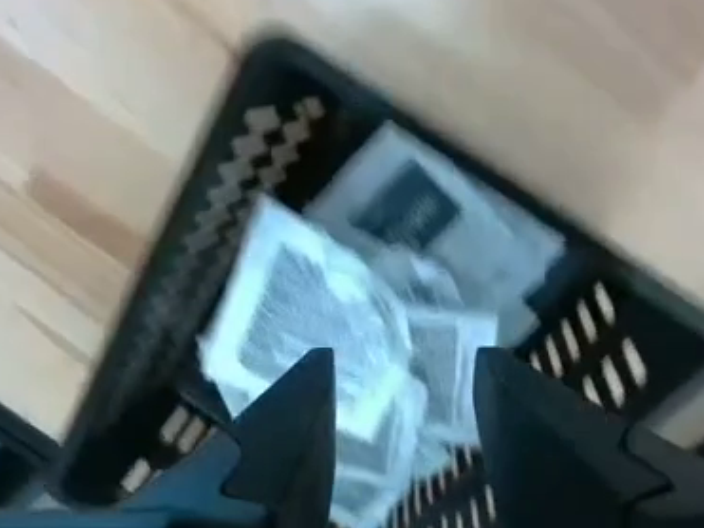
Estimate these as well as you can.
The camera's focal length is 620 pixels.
Query: Please determine how far apart the point at (114, 190) and the point at (460, 426) are. (in cm)
Result: About 13 cm.
Query: What is the depth value of the point at (460, 426) in cm?
Result: Looks like 17 cm.
Query: depth from camera for the point at (697, 122)
(in cm)
Result: The depth is 15 cm.
Query: The point at (16, 365) vs the point at (228, 59): is the first one farther from the camera?
Result: yes
Query: Estimate the camera's range to the point at (367, 63). (in cm)
Result: It's 16 cm away.
